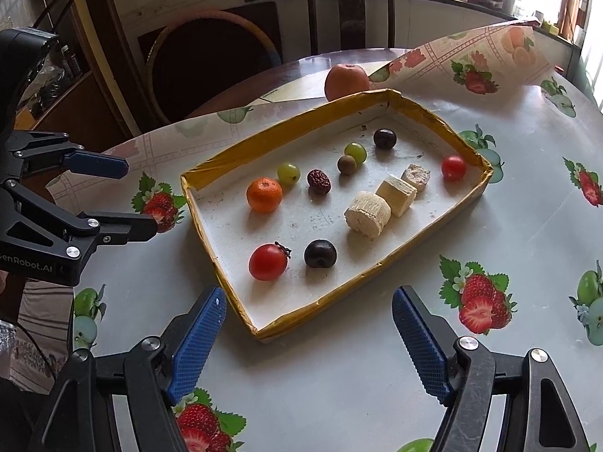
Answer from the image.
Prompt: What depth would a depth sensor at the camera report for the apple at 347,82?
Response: around 35.9 cm

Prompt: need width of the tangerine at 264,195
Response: around 3.5 cm

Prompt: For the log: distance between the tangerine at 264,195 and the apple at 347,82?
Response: around 22.4 cm

